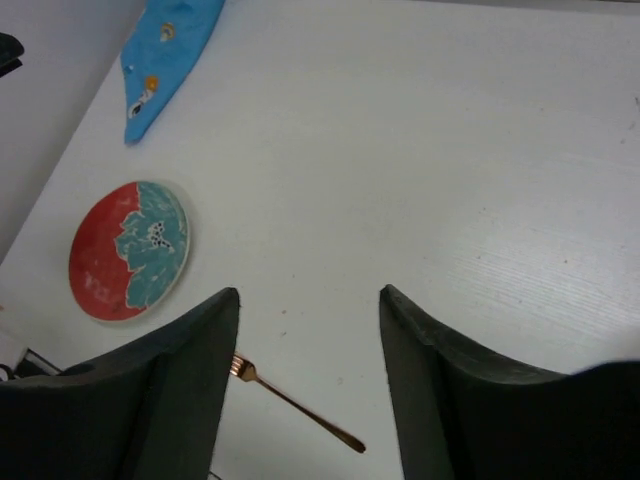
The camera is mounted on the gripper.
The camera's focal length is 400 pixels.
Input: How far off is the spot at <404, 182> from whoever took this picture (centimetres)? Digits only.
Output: 49.6
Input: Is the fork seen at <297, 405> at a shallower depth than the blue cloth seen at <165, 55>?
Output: yes
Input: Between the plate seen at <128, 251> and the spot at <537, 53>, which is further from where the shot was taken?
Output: plate seen at <128, 251>
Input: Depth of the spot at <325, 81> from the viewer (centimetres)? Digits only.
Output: 58.0
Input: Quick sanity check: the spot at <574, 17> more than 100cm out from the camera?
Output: no
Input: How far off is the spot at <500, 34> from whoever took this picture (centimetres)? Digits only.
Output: 52.0
